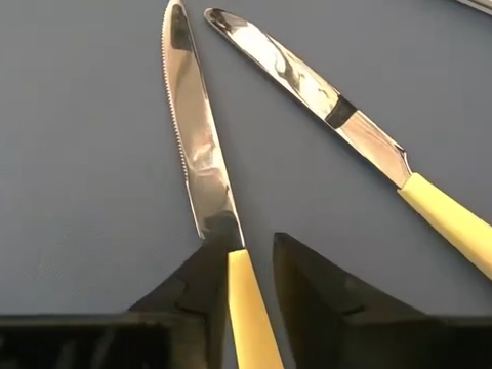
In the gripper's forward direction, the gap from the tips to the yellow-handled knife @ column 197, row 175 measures 0.8 in.
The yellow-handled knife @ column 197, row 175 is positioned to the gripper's left.
